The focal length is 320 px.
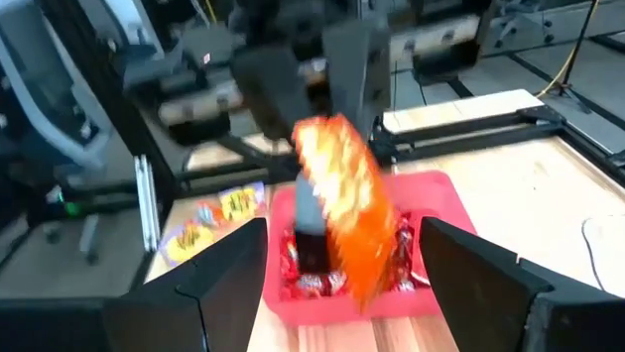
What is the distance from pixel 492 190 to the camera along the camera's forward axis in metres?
0.51

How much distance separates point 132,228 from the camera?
22.56 inches

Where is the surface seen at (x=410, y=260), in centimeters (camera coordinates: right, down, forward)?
(11.9, 10.2, 38.9)

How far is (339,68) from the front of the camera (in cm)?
14.1

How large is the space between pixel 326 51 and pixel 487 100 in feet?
2.27

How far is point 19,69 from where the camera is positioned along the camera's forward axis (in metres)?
1.25

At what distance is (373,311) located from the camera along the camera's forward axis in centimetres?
36.3

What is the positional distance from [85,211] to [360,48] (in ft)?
2.23

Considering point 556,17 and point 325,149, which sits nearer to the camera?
point 325,149

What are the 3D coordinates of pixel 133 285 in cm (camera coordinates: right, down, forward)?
(-26.4, 16.1, 47.6)

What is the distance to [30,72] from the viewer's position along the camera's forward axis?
1.31 m

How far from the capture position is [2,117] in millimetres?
1228

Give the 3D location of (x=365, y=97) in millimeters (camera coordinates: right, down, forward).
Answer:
(25, -37, 152)

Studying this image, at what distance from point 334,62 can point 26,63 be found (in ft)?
5.52

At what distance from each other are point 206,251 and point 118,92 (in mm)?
491

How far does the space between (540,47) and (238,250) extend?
365.4 centimetres

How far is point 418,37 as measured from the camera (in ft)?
0.53

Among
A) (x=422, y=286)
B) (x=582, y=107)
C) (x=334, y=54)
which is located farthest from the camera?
(x=582, y=107)

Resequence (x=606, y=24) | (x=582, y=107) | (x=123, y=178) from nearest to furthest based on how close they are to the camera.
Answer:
(x=123, y=178) → (x=582, y=107) → (x=606, y=24)

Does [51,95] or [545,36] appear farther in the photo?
[545,36]

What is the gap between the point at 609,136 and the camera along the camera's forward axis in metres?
1.79

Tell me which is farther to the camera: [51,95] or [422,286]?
[51,95]

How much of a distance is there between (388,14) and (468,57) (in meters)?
0.06
